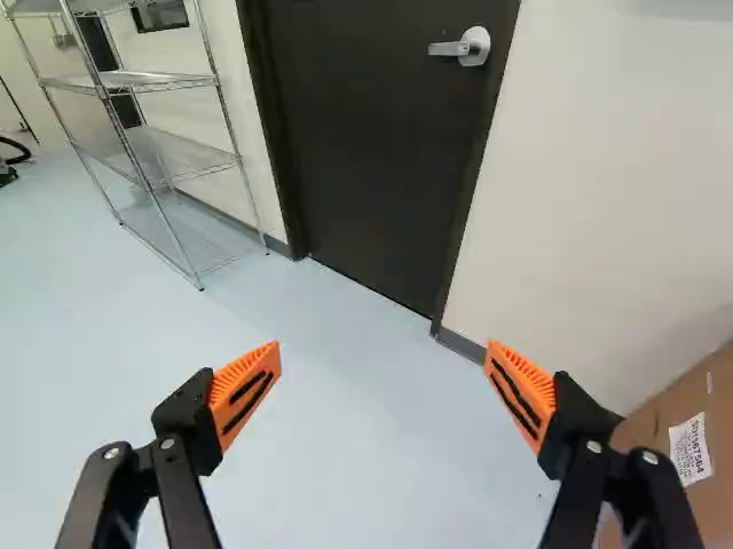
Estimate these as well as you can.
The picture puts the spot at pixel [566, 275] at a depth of 0.727 meters.
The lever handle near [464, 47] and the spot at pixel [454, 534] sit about 1.191 meters from each other.
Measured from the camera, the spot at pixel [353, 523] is 0.702 meters away.
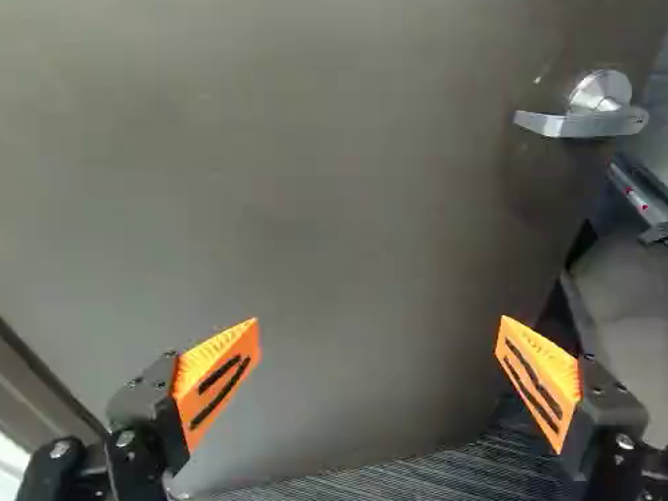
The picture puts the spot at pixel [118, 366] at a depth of 0.560 meters.
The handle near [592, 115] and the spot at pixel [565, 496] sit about 1.043 meters from each other.
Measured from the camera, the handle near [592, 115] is 0.318 meters away.
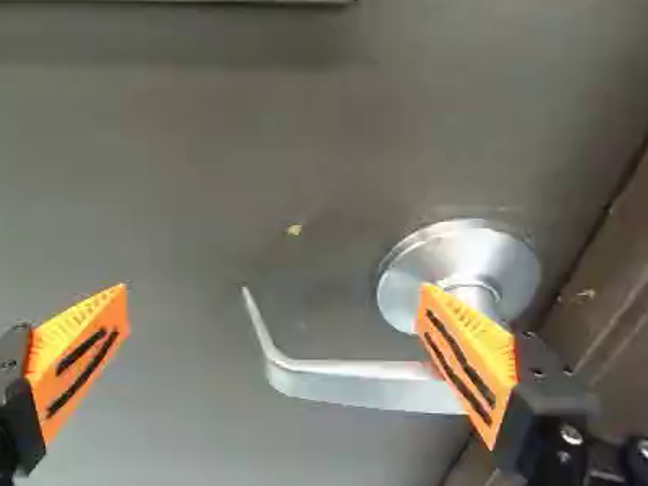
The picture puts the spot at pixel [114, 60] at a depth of 0.155 meters.
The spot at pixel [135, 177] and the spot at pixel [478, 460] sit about 0.334 meters from each other.
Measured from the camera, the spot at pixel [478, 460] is 0.342 meters away.
